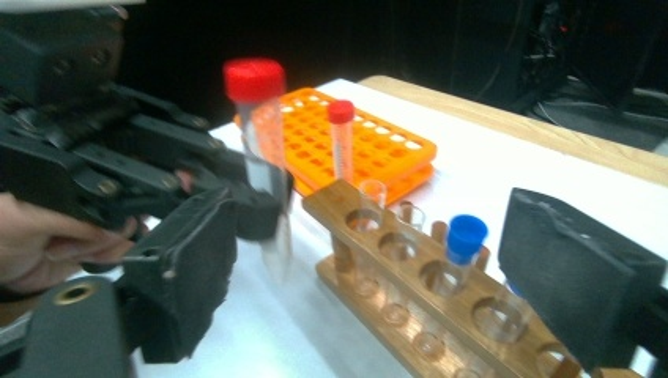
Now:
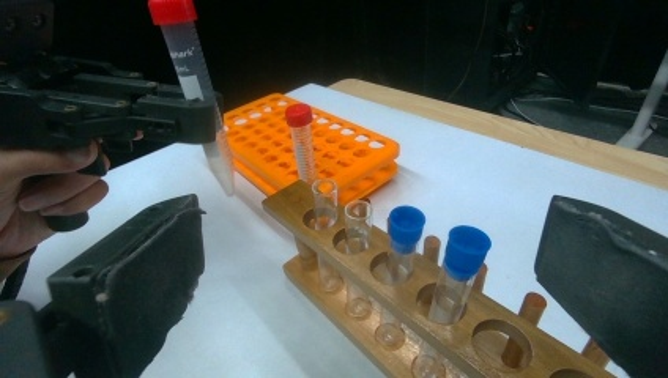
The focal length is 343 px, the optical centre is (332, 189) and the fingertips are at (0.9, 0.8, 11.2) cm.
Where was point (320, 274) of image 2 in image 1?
[355, 276]
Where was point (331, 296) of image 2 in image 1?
[364, 299]
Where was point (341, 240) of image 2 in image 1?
[385, 244]
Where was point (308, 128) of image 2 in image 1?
[348, 126]
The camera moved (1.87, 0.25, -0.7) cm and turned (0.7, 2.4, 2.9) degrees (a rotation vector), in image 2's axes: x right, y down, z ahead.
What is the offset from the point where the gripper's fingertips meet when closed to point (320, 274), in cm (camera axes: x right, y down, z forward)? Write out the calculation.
Match in image 1: (355, 276)
Lens distortion: small
Corrected for the turn = (355, 276) rotated by (-0.7, -2.4, -2.9) degrees = (345, 279)
Disparity in x = 345 - 320 = 25 px
Pixels from centre = 345 - 332 = 13 px
Depth = (focal length * move right - pixels from centre * move ahead) / disparity = (343 * 1.87 - 13 * (-0.7)) / 25 = (641.41 - (-9.1)) / 25 = 650.51 / 25 = 26.0 cm
Right of the camera = (x - centre x) * depth / focal length = (320 - 332) * 26.0 / 343 = -0.9 cm
Down from the camera = (y - centre y) * depth / focal length = (274 - 189) * 26.0 / 343 = 6.4 cm
From the fingertips = (right, down, depth) - fingertips = (-0.9, 6.4, 26.0) - (0.9, 0.8, 11.2) = (-1.8, 5.6, 14.8) cm
Would closing now pinch that exact spot? no
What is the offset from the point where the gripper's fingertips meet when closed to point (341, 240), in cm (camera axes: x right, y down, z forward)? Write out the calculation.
Match in image 1: (385, 244)
Lens distortion: small
Corrected for the turn = (385, 244) rotated by (-0.7, -2.4, -2.9) degrees = (373, 246)
Disparity in x = 373 - 341 = 32 px
Pixels from centre = 373 - 332 = 41 px
Depth = (focal length * move right - pixels from centre * move ahead) / disparity = (343 * 1.87 - 41 * (-0.7)) / 32 = (641.41 - (-28.7)) / 32 = 670.11 / 32 = 20.9 cm
Right of the camera = (x - centre x) * depth / focal length = (341 - 332) * 20.9 / 343 = 0.5 cm
Down from the camera = (y - centre y) * depth / focal length = (240 - 189) * 20.9 / 343 = 3.1 cm
From the fingertips = (right, down, depth) - fingertips = (0.5, 3.1, 20.9) - (0.9, 0.8, 11.2) = (-0.4, 2.3, 9.7) cm
Would closing now pinch that exact spot? no
